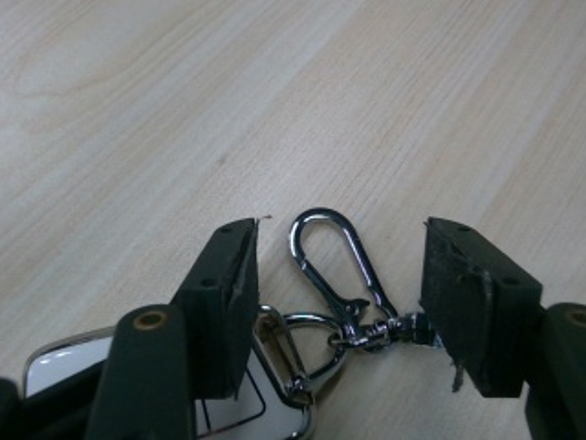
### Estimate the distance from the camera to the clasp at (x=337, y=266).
0.121 metres.

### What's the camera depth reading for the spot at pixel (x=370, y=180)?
0.129 metres.

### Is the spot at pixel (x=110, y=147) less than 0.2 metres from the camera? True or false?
True.

